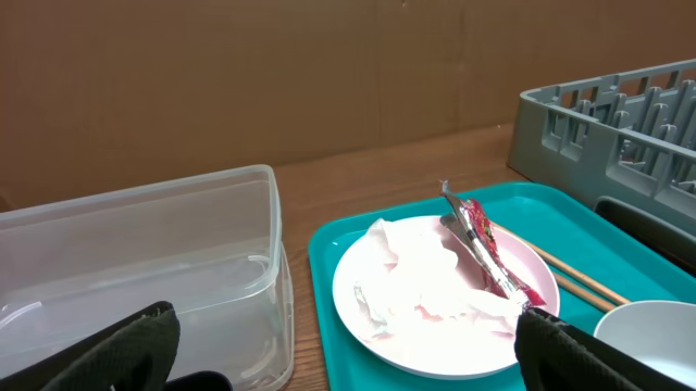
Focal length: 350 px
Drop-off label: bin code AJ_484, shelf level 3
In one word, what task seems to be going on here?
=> Cleaning
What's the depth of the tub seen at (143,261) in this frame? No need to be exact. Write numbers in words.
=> Thirty-eight centimetres.
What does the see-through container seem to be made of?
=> It seems to be made of clear plastic.
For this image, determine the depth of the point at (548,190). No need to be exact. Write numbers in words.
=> Forty-two centimetres.
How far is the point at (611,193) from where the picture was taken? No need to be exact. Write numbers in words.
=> Thirty-six centimetres.
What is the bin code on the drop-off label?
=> The bin code is AJ_484.
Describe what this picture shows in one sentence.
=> A teal tray on a wooden surface holds a plate with crumpled tissue and a shiny wrapper, along with sticks and a white bowl, with a clear container on the left and a grey rack on the right.
